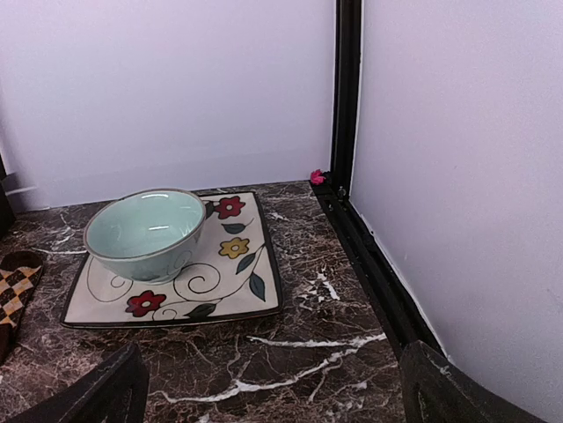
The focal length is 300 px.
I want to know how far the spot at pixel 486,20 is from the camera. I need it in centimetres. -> Approximately 15.7 cm
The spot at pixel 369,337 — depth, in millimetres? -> Approximately 234 mm
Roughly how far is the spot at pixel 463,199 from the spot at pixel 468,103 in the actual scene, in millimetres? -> Approximately 82 mm
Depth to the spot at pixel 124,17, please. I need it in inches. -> Approximately 12.9 in
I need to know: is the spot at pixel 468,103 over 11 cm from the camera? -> Yes
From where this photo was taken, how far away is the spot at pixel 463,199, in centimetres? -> Approximately 22.6 cm
